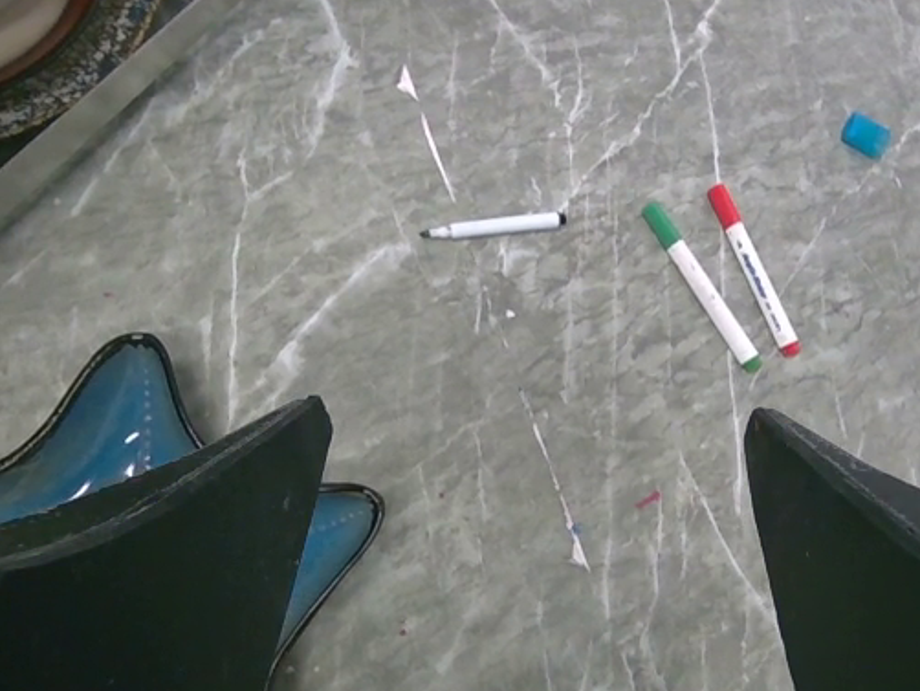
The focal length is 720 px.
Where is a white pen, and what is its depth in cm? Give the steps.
Pixel: (724, 208)
Endpoints: (715, 187), (793, 355)
Span in pixels = √((793 - 715)² + (355 - 187)²) = 185 px
Physical span ≈ 12.2 cm
Distance from the camera = focal length · physical span / span in pixels = 720 · 12.2 / 185 = 47.5 cm
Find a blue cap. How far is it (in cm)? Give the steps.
Pixel: (864, 134)
Endpoints: (845, 125), (887, 146)
Span in pixels = √((887 - 845)² + (146 - 125)²) = 47 px
Physical span ≈ 3.6 cm
Distance from the camera = focal length · physical span / span in pixels = 720 · 3.6 / 47 = 55.1 cm
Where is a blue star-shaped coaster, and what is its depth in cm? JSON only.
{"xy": [121, 424], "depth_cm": 31.1}
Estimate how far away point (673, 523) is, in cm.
40.0
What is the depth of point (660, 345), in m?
0.43
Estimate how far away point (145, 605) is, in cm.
8.6
